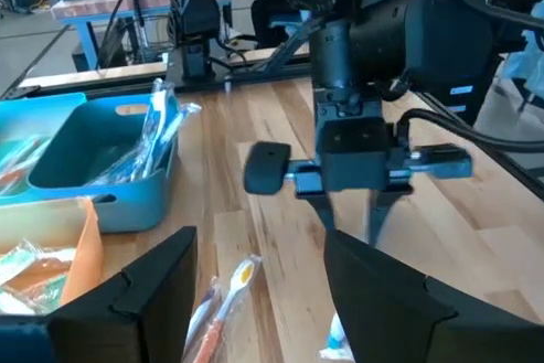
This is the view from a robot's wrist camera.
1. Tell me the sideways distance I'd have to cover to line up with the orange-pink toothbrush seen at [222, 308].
1.7 cm to the left.
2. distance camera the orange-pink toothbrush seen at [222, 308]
31.9 cm.
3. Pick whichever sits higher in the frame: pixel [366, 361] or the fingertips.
The fingertips.
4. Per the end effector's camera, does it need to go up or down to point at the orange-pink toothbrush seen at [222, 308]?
Down.
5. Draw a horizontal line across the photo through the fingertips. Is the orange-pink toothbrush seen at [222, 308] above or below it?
Below.
